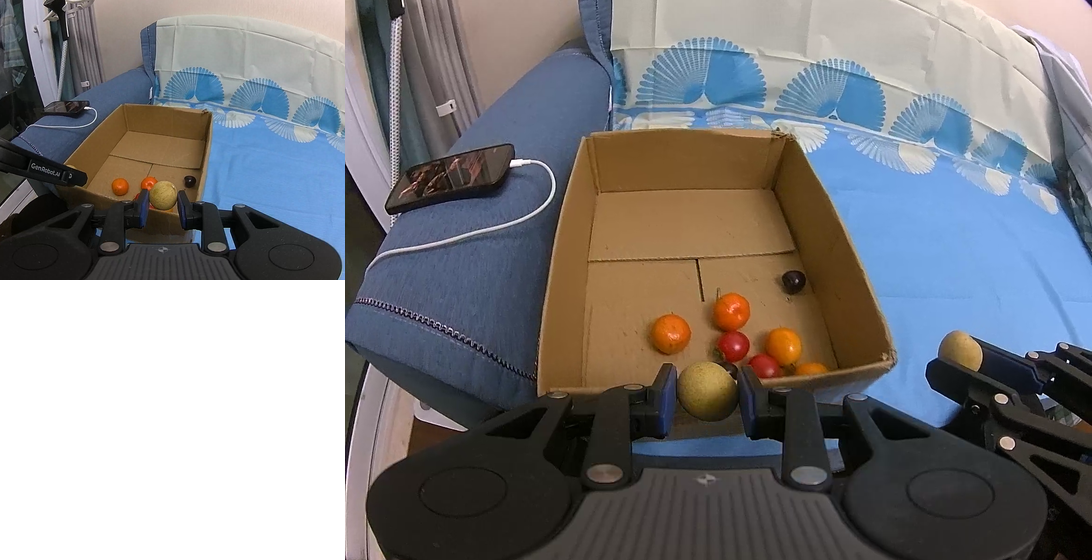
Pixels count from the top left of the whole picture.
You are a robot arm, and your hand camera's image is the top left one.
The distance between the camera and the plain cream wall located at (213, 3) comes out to 27 inches.
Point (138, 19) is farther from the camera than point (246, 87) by 6 inches.
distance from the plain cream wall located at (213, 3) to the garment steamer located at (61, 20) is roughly 29 inches
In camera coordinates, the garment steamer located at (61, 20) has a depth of 25 inches.
